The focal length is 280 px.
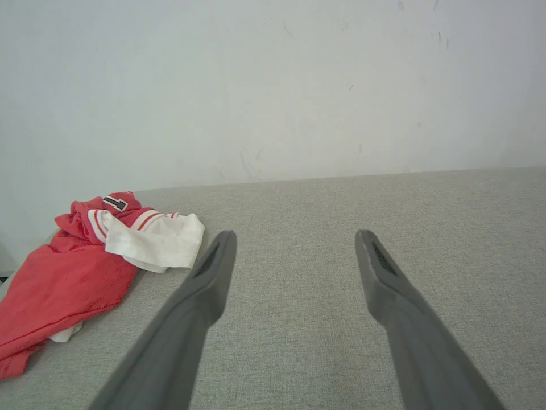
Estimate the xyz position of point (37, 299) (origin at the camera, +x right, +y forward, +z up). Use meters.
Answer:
(-0.236, 0.295, -0.096)

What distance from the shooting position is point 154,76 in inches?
22.94

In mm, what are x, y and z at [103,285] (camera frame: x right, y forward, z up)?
(-171, 296, -81)

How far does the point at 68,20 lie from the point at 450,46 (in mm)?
709

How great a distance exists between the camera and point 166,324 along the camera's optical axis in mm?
68

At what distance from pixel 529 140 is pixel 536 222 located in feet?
1.361

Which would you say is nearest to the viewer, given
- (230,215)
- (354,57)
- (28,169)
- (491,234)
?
(491,234)

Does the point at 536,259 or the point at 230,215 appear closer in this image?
the point at 536,259

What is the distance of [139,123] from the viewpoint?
0.637 m

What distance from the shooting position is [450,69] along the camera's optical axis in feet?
1.712

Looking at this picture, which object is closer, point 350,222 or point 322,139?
point 350,222

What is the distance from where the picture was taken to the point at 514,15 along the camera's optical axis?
1.513 feet

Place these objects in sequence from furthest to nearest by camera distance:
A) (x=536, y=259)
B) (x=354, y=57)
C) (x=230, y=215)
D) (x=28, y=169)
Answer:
1. (x=28, y=169)
2. (x=354, y=57)
3. (x=230, y=215)
4. (x=536, y=259)

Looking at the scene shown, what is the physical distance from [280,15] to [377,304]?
56.4 cm

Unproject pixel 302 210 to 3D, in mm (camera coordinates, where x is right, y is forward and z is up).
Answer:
(42, 400, -9)

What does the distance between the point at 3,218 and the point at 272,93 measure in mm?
816

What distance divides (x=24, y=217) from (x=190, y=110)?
23.16 inches

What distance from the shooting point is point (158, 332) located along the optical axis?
0.065 meters

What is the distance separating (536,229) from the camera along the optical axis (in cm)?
30.0

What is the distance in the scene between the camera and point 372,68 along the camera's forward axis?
53.7 cm

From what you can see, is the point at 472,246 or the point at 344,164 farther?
the point at 344,164

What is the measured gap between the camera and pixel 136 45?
55.6 cm

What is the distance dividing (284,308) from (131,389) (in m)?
0.223
